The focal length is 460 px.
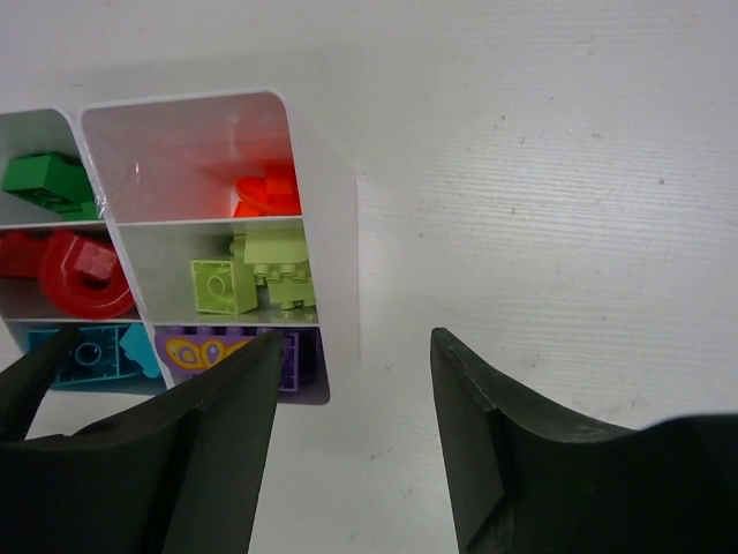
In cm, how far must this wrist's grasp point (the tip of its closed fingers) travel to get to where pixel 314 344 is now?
11.4

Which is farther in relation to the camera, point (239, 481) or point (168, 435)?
point (239, 481)

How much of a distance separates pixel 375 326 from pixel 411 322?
0.024m

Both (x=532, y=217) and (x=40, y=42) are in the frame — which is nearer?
(x=532, y=217)

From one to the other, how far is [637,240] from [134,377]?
31.8 centimetres

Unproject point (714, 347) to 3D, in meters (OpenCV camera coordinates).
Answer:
(0.203, 0.040, 0.267)

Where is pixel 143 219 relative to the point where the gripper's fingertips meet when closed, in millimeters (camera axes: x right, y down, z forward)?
(-109, -50, 79)

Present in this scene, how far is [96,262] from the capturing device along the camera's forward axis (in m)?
0.237

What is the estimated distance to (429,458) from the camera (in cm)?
30.3

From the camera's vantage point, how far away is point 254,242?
0.251 m

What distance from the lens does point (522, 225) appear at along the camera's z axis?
0.285 m

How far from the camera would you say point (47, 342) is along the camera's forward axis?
0.233 metres

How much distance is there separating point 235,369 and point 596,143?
0.853ft

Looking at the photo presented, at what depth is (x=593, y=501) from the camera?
0.154ft

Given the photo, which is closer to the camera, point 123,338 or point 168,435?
point 168,435

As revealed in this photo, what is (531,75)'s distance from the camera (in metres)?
0.280

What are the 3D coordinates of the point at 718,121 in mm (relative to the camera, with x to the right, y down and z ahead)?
(202, -92, 262)

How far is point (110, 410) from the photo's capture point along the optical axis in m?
0.349

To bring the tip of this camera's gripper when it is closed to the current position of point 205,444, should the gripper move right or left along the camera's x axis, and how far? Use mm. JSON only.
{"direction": "left", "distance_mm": 25}

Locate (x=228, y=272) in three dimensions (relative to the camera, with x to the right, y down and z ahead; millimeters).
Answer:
(-83, -4, 267)

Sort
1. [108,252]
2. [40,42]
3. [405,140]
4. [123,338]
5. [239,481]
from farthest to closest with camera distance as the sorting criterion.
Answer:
[40,42], [405,140], [123,338], [108,252], [239,481]

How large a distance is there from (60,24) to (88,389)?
278 millimetres

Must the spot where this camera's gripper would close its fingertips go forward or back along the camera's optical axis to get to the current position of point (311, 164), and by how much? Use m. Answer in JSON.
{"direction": "forward", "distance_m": 0.054}

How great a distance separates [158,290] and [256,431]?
0.509 feet

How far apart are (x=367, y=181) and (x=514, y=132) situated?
0.098 m

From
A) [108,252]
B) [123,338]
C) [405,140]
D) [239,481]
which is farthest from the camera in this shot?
[405,140]

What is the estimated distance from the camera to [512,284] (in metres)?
0.288
